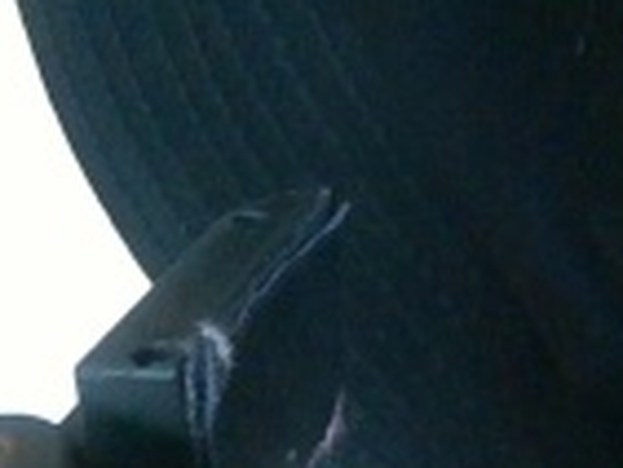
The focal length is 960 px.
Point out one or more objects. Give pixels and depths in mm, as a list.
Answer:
- hat (616, 15): 169 mm

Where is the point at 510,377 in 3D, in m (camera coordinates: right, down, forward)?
(0.035, 0.026, 0.167)

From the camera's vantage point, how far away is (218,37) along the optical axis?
18.1cm

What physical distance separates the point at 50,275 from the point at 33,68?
0.131 ft

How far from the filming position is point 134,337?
0.08m

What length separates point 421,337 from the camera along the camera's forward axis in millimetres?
171

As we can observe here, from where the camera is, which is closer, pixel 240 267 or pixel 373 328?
pixel 240 267

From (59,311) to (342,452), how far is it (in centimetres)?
6.0

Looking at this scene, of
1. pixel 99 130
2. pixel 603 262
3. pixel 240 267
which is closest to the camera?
pixel 240 267

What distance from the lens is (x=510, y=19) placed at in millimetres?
172

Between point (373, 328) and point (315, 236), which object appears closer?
point (315, 236)

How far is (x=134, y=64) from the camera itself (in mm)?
186

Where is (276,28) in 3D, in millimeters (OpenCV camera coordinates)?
(-6, -37, 179)

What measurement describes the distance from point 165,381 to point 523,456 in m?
0.11

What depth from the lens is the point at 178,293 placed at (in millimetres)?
85

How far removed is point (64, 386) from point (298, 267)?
0.368ft

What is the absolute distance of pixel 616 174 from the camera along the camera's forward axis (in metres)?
0.17

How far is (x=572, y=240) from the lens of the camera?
0.17 m
